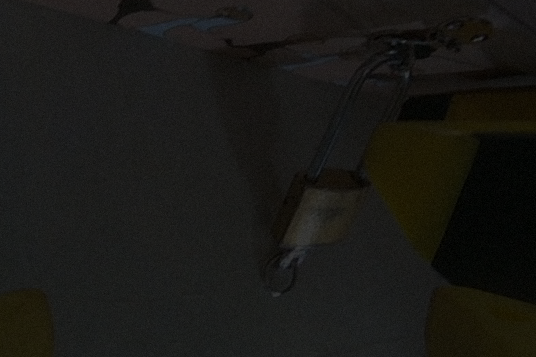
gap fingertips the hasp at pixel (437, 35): 11 centimeters
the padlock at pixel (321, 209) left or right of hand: right
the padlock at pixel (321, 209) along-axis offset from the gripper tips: 8 centimeters
